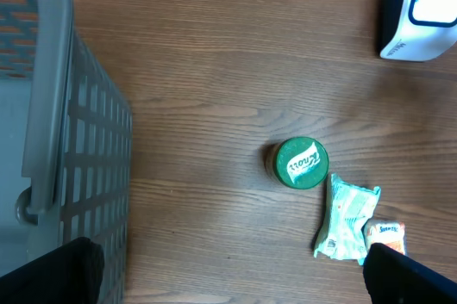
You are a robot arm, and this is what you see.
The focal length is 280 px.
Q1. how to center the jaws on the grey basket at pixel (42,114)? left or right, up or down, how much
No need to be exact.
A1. Left: 10 centimeters; up: 3 centimeters

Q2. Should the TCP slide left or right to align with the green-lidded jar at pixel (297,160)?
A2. Right

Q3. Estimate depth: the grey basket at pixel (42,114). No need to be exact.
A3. 15 centimeters

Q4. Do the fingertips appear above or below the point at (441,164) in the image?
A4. Below

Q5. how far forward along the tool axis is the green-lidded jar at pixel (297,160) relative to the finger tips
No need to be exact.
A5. 23 centimeters

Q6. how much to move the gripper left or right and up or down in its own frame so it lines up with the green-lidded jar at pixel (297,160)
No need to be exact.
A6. Right: 8 centimeters; down: 8 centimeters

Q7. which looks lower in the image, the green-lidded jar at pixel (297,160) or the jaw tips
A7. The jaw tips

